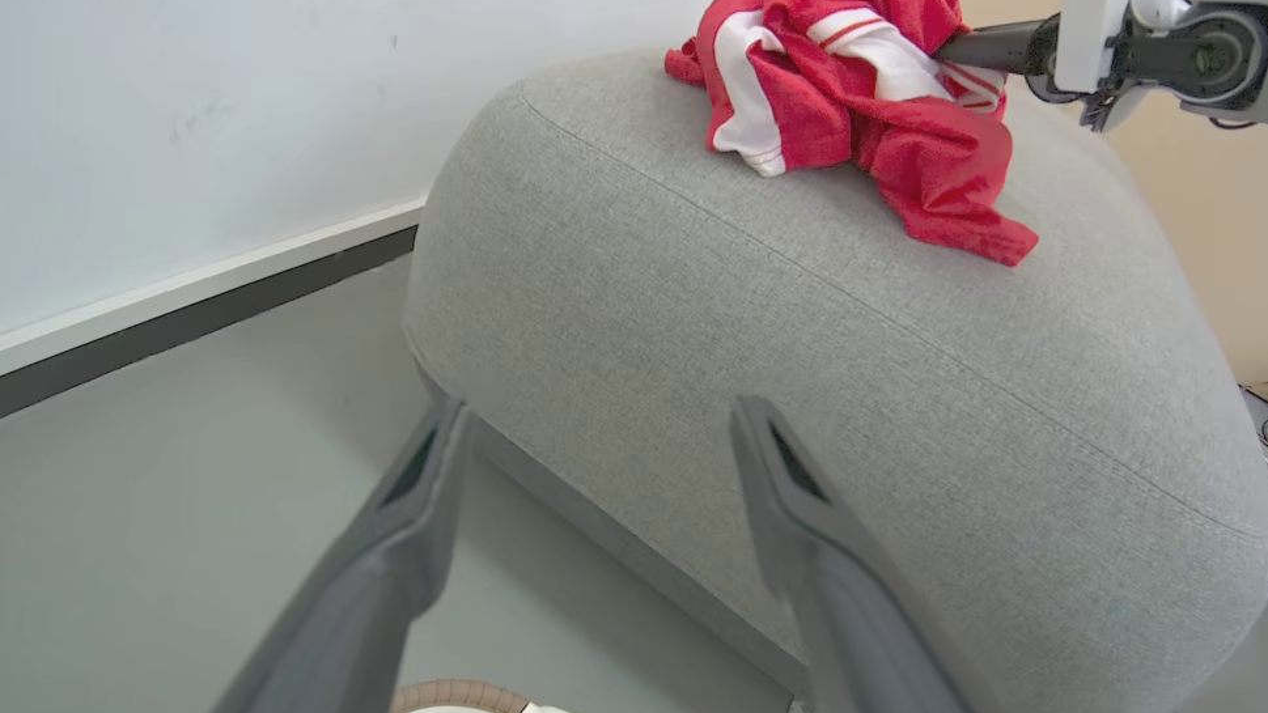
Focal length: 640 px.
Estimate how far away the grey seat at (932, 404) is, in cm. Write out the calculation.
Physical size ≈ 51.4 cm
Edges: (517, 86), (1239, 640)
Size in pixels = √((1239 - 517)² + (640 - 86)²) = 910 px
Distance from the camera = focal length · physical size / size in pixels = 640 · 51.4 / 910 = 36.1 cm
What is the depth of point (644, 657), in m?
0.498
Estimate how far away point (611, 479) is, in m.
0.436
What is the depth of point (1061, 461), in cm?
31.1
